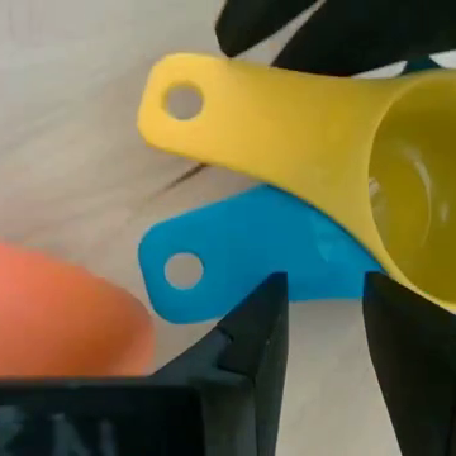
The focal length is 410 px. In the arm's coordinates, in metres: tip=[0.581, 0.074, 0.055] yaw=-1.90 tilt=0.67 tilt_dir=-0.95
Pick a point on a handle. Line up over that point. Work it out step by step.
Handle: at (257, 234)
Where the gripper would land: (306, 297)
Error right in the image ≈ -0.015 m
Error up in the image ≈ 0.017 m
Image right, in the arm's axes = (cos(yaw), sin(yaw)) = (cos(-1.90), sin(-1.90)) = (-0.323, -0.946)
Image up, in the arm's axes = (-sin(yaw), cos(yaw)) = (0.946, -0.323)
Move = error right × image right + error up × image up = -0.015 × (-0.323, -0.946) + 0.017 × (0.946, -0.323) = (0.021, 0.009) m
Target = tip + move = (0.581, 0.074) + (0.021, 0.009) = (0.602, 0.083) m
Length of the move = √(0.021² + 0.009²) = 0.023 m
Lined up to begin with (within 0.02 m)? 0.023 ≥ 0.02, so no
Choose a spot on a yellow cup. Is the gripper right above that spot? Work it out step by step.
Yellow cup: at (404, 151)
Where the gripper would land: (306, 297)
Error right in the image ≈ 0.059 m
Error up in the image ≈ 0.060 m
Image right, in the arm's axes = (cos(yaw), sin(yaw)) = (cos(-1.90), sin(-1.90)) = (-0.323, -0.946)
Image up, in the arm's axes = (-sin(yaw), cos(yaw)) = (0.946, -0.323)
Move = error right × image right + error up × image up = 0.059 × (-0.323, -0.946) + 0.060 × (0.946, -0.323) = (0.038, -0.075) m
Target = tip + move = (0.581, 0.074) + (0.038, -0.075) = (0.619, -0.001) m
Length of the move = √(0.038² + (-0.075)²) = 0.084 m
Lined up (within 0.02 m)? 0.084 ≥ 0.02, so no
